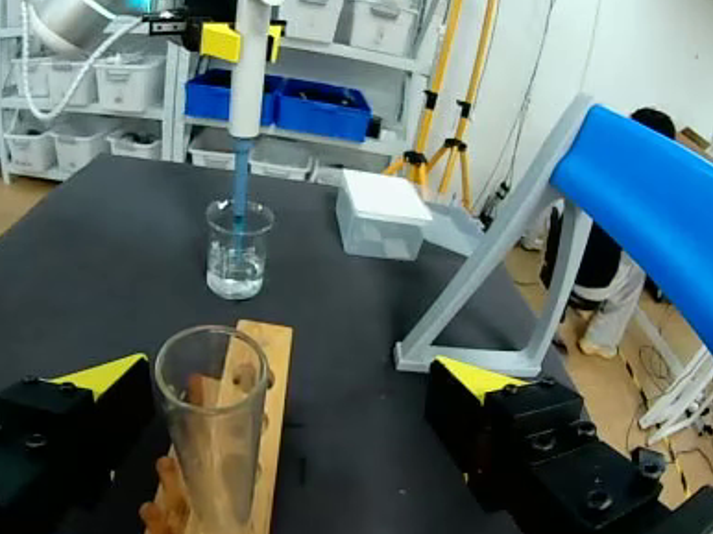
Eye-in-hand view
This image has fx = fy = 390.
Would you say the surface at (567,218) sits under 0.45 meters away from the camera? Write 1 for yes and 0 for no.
1
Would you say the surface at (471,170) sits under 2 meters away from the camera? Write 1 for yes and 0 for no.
0
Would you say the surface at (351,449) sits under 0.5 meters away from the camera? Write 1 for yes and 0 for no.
1
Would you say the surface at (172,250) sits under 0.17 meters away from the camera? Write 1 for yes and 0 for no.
0
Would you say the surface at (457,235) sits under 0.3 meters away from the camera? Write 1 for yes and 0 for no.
0
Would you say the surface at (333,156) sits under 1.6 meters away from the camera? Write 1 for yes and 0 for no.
0
